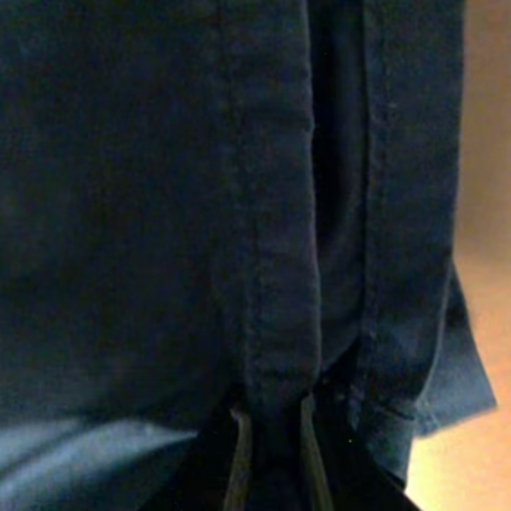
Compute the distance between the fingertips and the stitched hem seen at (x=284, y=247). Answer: approx 3.5 cm
